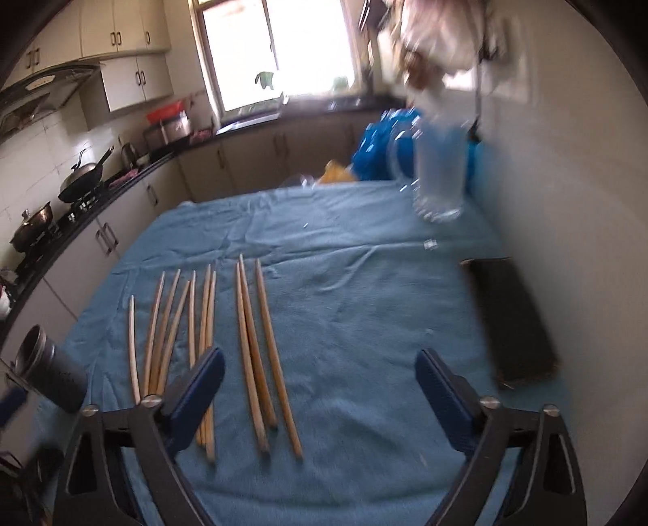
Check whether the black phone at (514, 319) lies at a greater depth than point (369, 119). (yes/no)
no
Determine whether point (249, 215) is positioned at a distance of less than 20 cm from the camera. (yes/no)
no
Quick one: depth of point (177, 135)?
The camera is 121.0 cm from point (177, 135).
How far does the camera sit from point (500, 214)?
41.0 cm or so.
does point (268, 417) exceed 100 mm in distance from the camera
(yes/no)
yes
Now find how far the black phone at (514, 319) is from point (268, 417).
My estimate is 24.9 cm.
